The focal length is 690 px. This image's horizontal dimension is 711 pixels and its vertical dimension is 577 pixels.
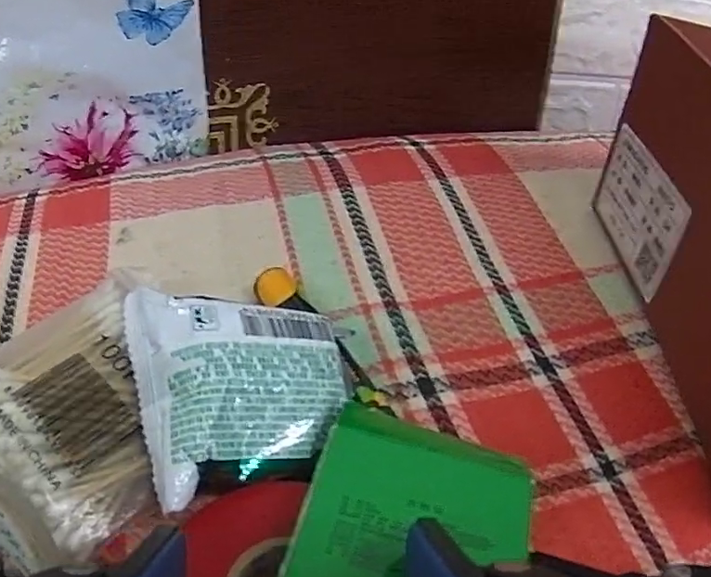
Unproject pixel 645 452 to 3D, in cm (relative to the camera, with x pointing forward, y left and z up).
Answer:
(22.9, -10.5, -5.6)

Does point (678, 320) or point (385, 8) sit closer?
point (678, 320)

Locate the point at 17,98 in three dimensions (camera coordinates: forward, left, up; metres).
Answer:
(0.310, 0.166, 0.100)

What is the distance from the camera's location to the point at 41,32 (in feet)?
0.969

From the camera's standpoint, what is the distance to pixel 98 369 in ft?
0.660

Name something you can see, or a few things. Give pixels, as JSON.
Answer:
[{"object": "green box", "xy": [405, 519]}]

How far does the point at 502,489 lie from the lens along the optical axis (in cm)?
17.3

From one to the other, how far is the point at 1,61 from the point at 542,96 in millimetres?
305

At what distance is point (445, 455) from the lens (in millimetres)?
178

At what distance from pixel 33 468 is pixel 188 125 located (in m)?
0.224

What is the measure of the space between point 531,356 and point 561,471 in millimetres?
53

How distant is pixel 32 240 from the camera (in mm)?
287

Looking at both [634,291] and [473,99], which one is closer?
[634,291]

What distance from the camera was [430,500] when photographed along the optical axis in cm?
16.7

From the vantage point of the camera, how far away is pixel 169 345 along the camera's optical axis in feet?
0.629

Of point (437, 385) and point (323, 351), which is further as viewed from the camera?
point (437, 385)

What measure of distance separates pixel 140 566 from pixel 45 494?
0.089 metres

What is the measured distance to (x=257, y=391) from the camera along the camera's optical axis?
0.192m
